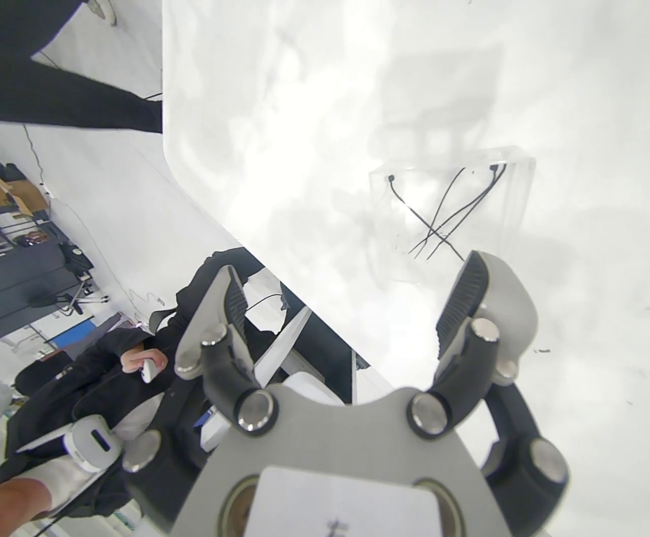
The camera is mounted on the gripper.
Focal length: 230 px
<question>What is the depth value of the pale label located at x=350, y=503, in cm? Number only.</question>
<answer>4.2</answer>
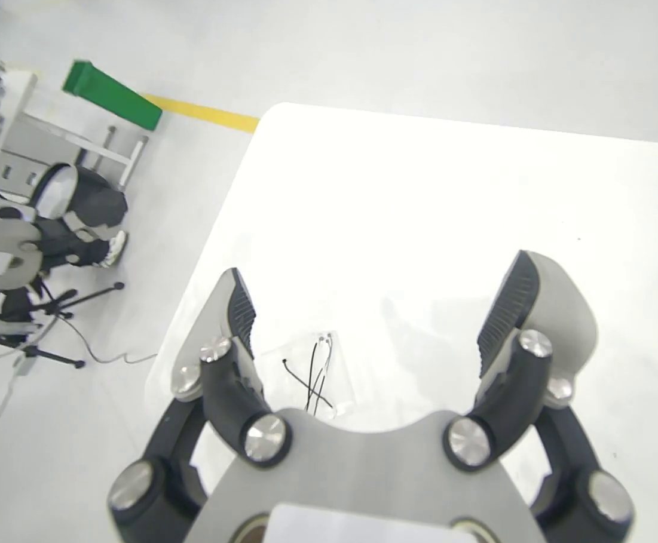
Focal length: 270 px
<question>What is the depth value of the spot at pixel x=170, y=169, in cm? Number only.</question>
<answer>201.6</answer>
